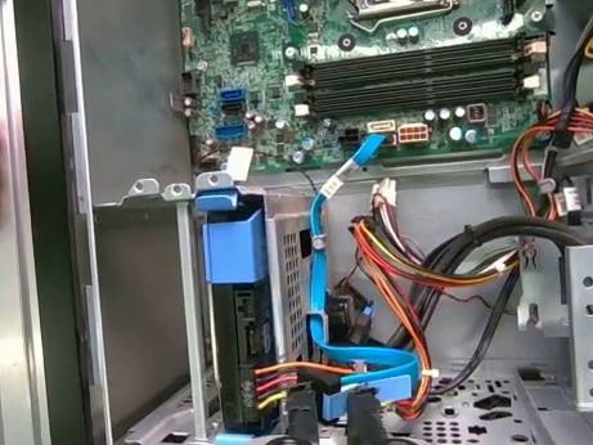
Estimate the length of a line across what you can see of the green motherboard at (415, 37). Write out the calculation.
Actual size: about 24.4 cm
Endpoints: (183, 37), (546, 37)
Apparent size = 546 - 183 = 363 px
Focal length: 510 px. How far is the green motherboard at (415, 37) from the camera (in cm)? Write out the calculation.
Distance from the camera = focal length * actual size / apparent size = 510 * 24.4 / 363 = 34.3 cm
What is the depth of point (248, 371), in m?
0.216
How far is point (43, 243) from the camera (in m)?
0.224
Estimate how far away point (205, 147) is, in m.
0.375
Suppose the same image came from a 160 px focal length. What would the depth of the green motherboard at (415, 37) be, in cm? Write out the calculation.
Distance from the camera = focal length * actual size / apparent size = 160 * 24.4 / 363 = 10.8 cm
